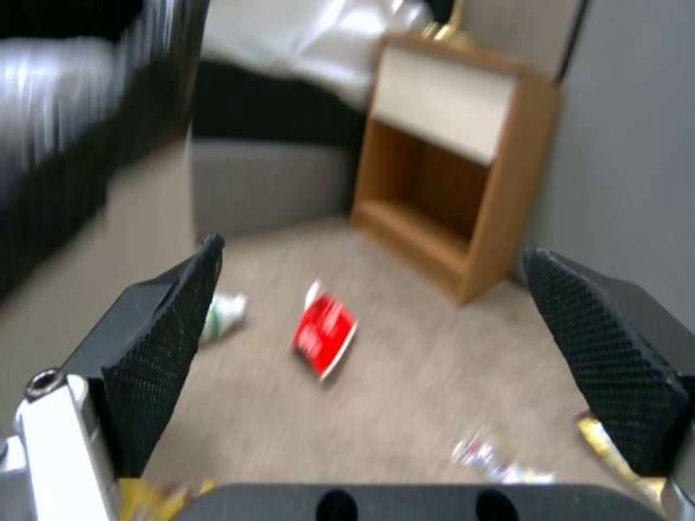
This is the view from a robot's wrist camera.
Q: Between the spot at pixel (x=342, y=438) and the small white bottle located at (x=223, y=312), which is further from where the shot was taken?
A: the small white bottle located at (x=223, y=312)
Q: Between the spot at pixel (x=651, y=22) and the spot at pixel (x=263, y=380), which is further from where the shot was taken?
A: the spot at pixel (x=651, y=22)
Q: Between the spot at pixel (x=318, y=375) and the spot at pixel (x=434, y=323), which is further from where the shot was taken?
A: the spot at pixel (x=434, y=323)
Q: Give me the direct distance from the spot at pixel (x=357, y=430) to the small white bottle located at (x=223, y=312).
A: Just about 25.1cm.
